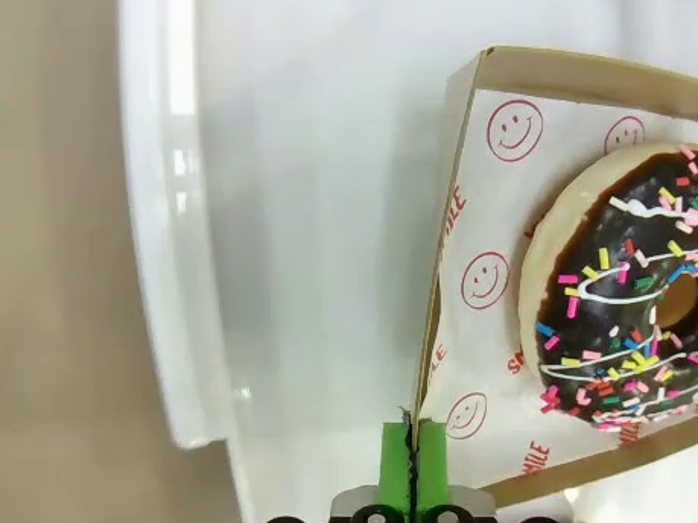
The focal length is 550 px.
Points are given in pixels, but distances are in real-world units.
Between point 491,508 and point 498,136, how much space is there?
93 millimetres

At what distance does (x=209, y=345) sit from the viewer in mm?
146

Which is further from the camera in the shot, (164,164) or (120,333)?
(120,333)

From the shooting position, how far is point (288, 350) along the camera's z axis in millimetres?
170

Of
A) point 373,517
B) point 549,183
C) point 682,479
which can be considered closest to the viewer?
point 373,517

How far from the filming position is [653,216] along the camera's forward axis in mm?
123

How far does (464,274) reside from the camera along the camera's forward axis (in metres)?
0.146

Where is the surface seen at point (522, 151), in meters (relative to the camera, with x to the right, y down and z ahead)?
(0.046, -0.030, 0.142)

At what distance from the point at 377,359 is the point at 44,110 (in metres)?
0.132

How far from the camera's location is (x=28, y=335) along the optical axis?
159 mm

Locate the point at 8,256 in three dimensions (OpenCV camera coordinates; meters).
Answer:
(-0.108, -0.004, 0.152)

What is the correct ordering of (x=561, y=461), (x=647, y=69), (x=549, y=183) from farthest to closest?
1. (x=561, y=461)
2. (x=549, y=183)
3. (x=647, y=69)

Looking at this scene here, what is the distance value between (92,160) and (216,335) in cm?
6.5

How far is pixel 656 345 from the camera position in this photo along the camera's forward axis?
5.45 inches

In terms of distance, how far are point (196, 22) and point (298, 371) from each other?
0.109 metres

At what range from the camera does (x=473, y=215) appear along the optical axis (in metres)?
0.143

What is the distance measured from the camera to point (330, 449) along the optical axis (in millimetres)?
182

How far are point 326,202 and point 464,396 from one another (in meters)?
0.070

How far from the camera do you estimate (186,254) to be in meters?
0.139

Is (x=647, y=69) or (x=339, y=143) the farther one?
(x=339, y=143)

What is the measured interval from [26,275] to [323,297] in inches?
3.78

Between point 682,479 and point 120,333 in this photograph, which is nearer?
point 120,333

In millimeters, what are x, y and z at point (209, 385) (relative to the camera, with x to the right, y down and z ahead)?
(-40, 34, 148)
